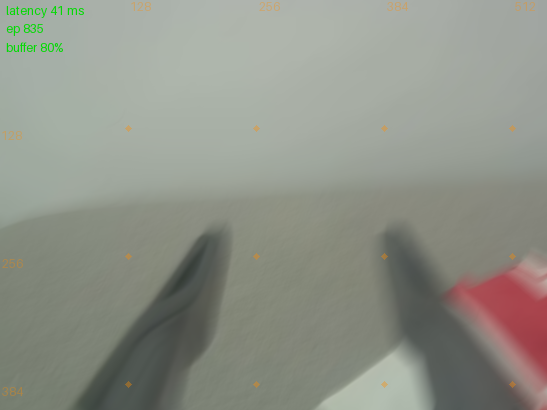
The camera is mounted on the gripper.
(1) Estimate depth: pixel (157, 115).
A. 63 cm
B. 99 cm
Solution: A.
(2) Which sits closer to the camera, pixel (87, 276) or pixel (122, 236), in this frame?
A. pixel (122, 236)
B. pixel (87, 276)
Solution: B.
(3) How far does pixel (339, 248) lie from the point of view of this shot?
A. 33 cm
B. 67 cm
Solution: A.
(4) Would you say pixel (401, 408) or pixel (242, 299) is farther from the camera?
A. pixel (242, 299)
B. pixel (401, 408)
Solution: A.
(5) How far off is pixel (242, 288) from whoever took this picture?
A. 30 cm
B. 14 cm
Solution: A.
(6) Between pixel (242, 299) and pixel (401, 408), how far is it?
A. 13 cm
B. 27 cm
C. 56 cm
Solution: A.
